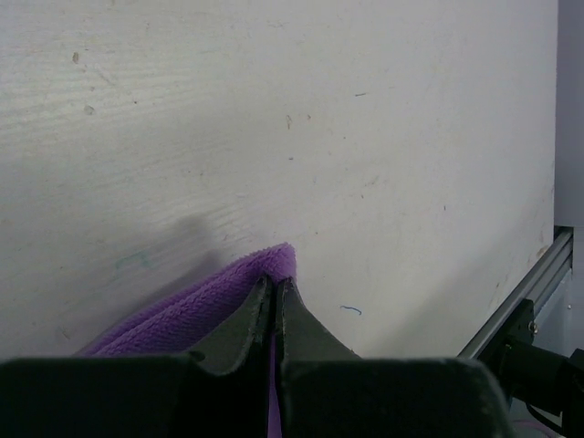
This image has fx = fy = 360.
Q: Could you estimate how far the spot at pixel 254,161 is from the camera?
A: 0.184 m.
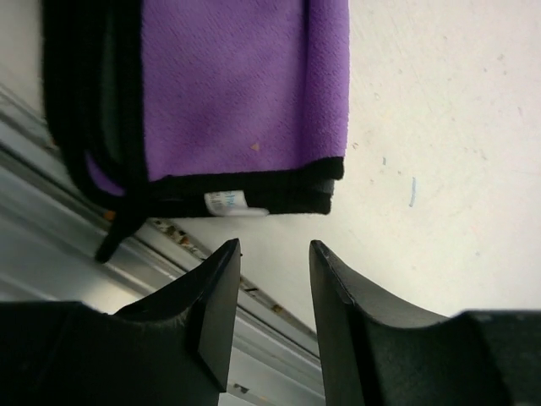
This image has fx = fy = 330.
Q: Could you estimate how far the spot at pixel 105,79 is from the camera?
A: 0.143 m.
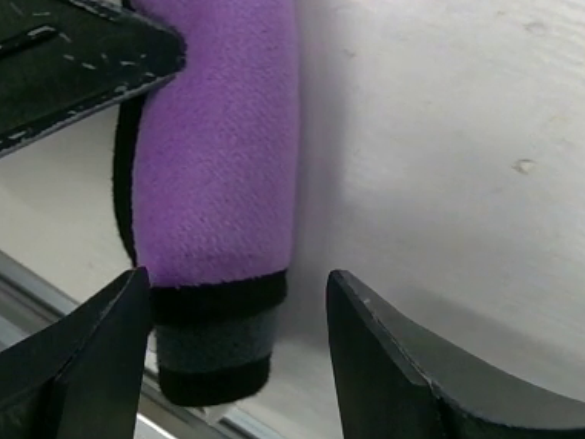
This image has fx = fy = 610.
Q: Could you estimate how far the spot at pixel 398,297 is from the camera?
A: 0.185 m.
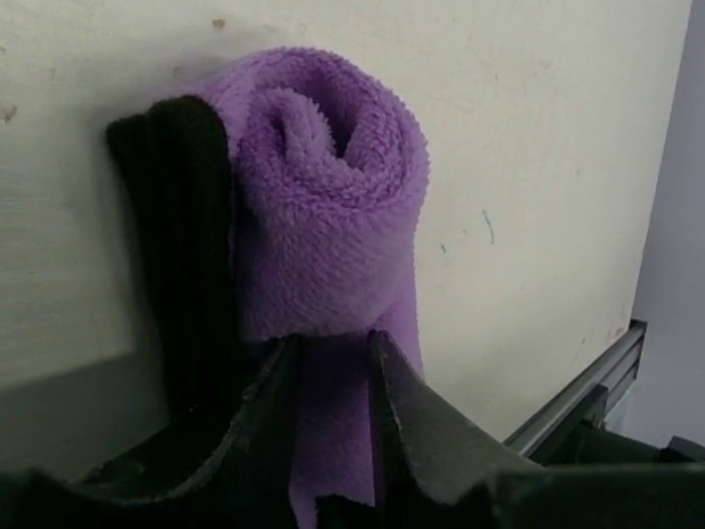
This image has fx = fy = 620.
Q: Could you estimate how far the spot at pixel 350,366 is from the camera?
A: 0.146 m.
